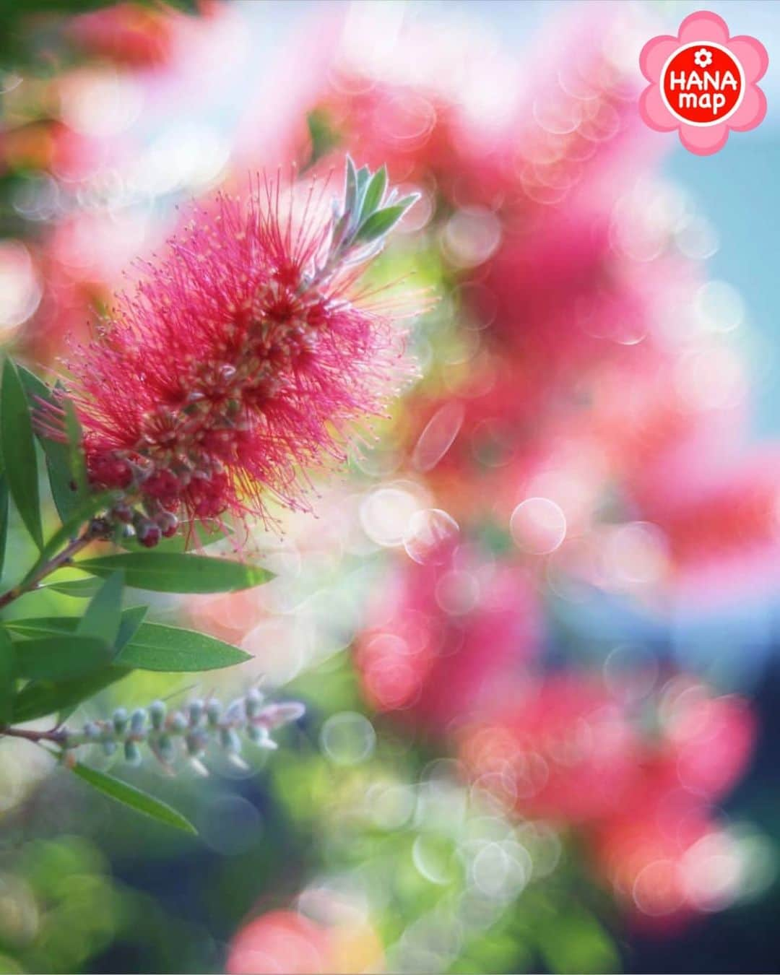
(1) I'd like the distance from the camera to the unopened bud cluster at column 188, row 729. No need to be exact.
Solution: 41 centimeters
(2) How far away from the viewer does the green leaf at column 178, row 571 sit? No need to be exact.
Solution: 44 centimeters
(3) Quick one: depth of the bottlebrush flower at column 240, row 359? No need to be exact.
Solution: 42 centimeters
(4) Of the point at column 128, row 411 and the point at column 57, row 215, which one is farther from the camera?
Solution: The point at column 57, row 215
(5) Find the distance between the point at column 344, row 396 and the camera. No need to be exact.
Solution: 45 centimeters
